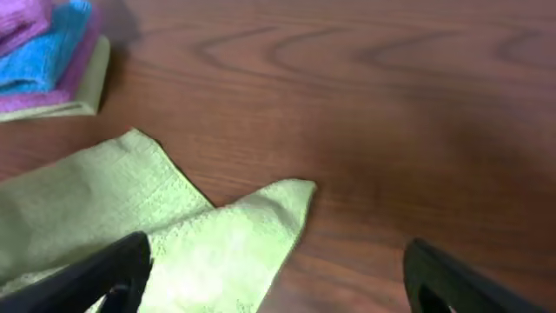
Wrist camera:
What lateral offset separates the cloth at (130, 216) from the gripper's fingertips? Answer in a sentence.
The lateral move that lines the hand up with the cloth at (130, 216) is 13.8 cm to the left.

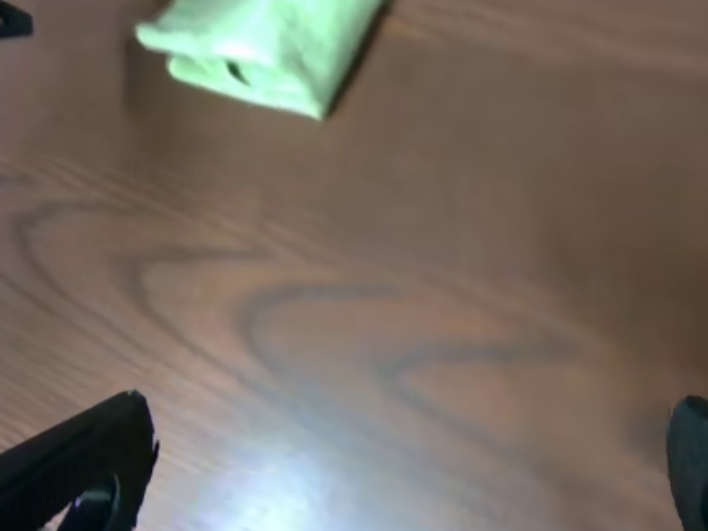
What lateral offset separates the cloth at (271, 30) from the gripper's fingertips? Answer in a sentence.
The lateral move that lines the hand up with the cloth at (271, 30) is 8.7 cm to the left.

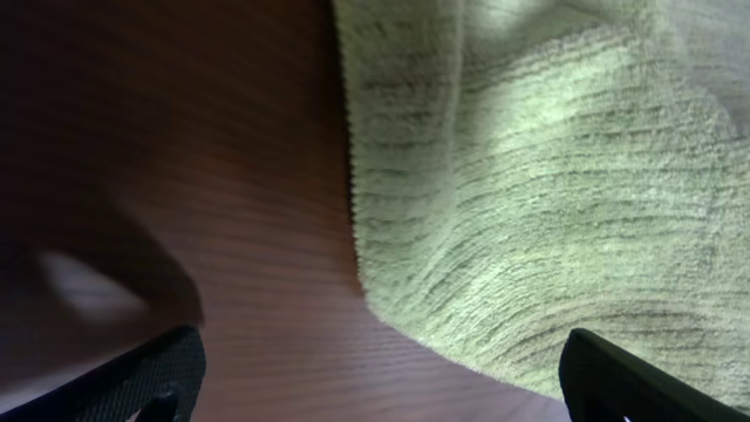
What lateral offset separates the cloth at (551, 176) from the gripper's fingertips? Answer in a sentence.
The lateral move that lines the hand up with the cloth at (551, 176) is 7.0 cm to the right.

